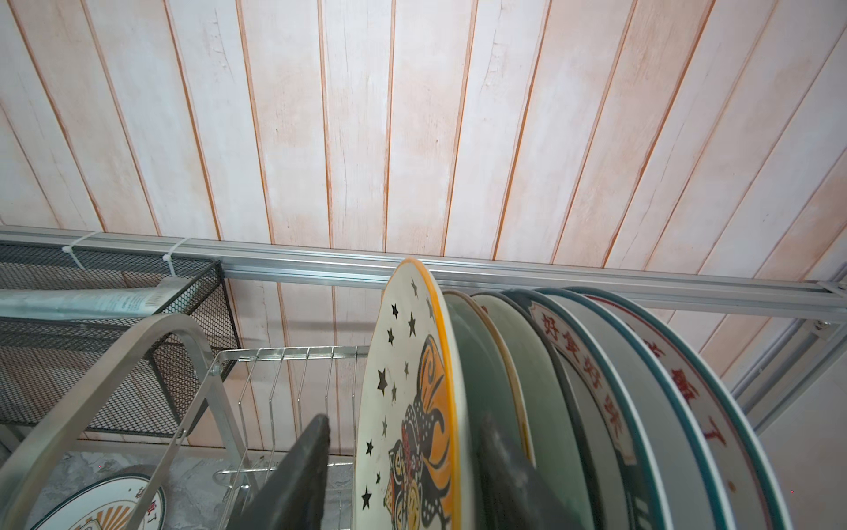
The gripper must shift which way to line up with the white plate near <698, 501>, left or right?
right
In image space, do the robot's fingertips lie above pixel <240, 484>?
yes
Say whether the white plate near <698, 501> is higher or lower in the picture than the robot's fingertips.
lower
